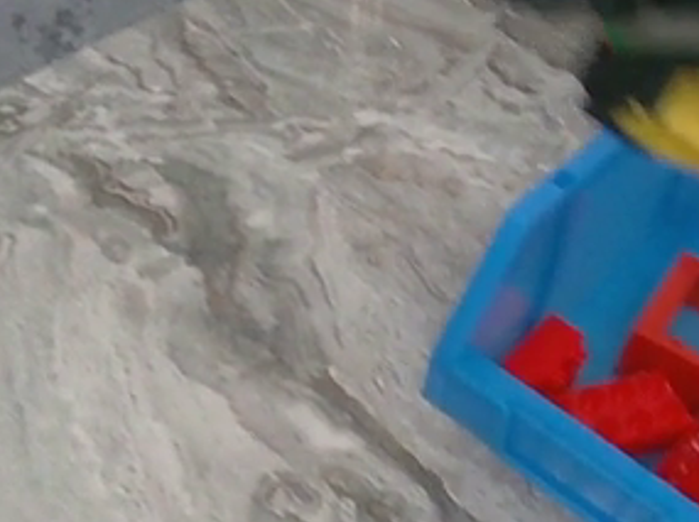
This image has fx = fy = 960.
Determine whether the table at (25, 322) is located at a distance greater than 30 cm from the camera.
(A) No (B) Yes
B
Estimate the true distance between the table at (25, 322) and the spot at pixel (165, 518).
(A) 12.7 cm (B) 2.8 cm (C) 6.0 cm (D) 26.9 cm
A
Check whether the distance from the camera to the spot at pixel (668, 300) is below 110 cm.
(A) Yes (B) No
A
